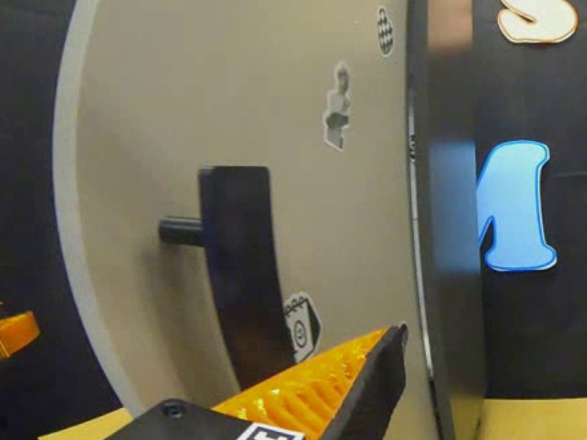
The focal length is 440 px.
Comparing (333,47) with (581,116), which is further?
(581,116)

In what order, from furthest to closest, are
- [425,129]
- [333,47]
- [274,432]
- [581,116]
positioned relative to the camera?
1. [581,116]
2. [425,129]
3. [333,47]
4. [274,432]

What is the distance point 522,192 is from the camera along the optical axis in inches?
29.93

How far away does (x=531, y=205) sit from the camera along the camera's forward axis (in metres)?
0.752

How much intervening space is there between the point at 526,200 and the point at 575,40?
1.427 ft

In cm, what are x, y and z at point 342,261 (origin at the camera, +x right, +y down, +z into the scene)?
(3.0, 2.9, 26.8)

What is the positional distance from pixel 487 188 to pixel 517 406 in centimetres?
56.1

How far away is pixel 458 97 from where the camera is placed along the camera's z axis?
54.1 cm

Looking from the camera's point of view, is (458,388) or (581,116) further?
(581,116)

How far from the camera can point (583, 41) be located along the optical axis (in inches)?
27.19

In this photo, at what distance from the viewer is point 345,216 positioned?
275 mm

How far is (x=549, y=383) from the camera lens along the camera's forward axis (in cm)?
77.7

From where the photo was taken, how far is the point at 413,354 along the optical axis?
15.42 inches

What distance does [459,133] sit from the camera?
55.0 centimetres

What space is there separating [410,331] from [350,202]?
18.0 cm

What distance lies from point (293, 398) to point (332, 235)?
151mm

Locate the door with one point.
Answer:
[250,176]

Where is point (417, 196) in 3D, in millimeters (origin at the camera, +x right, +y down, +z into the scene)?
(119, -26, 398)
